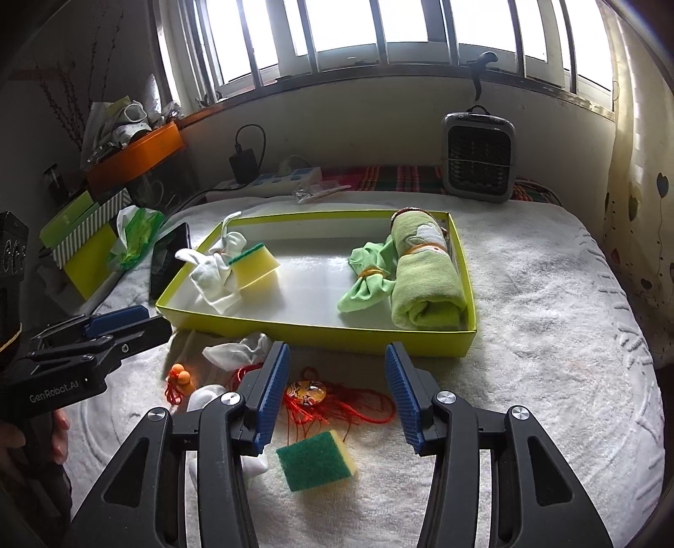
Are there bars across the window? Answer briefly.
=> Yes, there are.
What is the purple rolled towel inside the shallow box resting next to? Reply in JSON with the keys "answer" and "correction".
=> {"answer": "a tied green cloth", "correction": "the rolled towel is light green, not purple"}
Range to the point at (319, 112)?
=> 44.8 centimeters.
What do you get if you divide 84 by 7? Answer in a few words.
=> 12
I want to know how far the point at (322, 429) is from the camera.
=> 14.9 centimeters.
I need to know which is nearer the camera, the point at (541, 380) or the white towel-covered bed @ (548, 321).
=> The point at (541, 380).
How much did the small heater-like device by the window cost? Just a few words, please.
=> Can't tell from the photo.
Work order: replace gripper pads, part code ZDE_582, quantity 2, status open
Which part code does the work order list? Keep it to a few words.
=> ZDE_582
